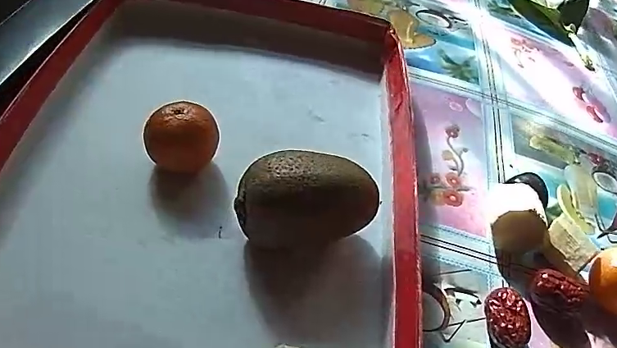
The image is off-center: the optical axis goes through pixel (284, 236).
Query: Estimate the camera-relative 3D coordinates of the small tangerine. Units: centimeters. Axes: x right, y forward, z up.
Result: (-4.6, 22.5, 4.8)
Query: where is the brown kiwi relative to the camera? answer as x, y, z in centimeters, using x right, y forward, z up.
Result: (0.9, 19.6, 1.7)
